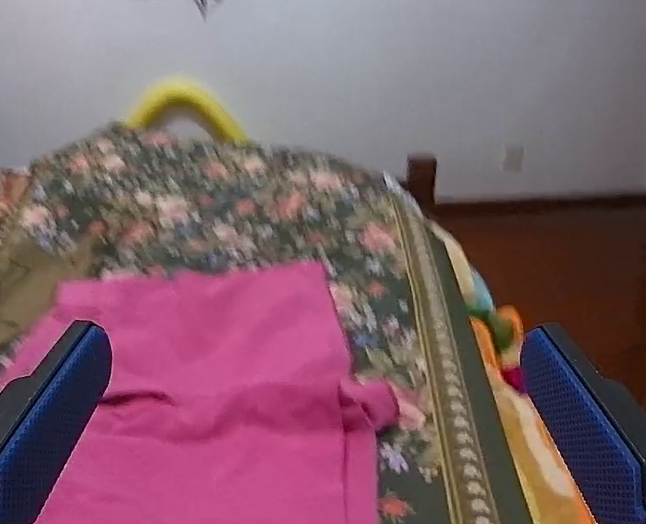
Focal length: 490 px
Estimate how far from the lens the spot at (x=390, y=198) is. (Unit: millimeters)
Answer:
About 751 millimeters.
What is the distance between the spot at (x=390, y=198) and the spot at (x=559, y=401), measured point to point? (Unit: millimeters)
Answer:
Best guess: 666 millimeters.
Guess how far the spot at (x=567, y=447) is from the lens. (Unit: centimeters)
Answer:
9.4 centimeters or so.
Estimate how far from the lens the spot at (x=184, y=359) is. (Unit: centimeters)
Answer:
47.7 centimeters, roughly.
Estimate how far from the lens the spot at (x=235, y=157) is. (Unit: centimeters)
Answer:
The depth is 92.1 centimeters.
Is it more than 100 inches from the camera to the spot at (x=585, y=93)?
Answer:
no
